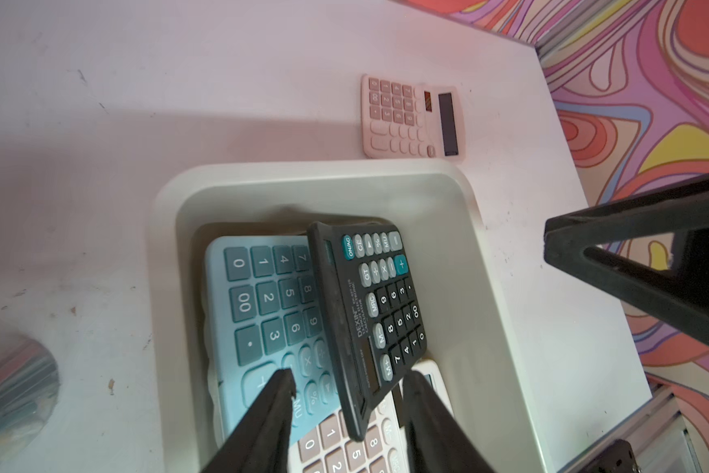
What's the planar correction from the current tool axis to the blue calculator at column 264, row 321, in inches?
Left 1.9 in, down 1.3 in.

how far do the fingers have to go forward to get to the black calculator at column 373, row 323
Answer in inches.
3.4 in.

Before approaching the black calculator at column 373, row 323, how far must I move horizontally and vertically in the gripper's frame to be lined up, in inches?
Right 0.8 in, down 2.2 in.

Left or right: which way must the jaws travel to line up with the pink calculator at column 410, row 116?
Right.

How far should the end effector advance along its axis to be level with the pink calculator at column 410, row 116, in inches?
13.6 in.

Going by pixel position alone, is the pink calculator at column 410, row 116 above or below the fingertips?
Above.

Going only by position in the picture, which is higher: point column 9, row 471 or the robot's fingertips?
The robot's fingertips.

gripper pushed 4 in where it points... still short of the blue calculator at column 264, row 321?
No.

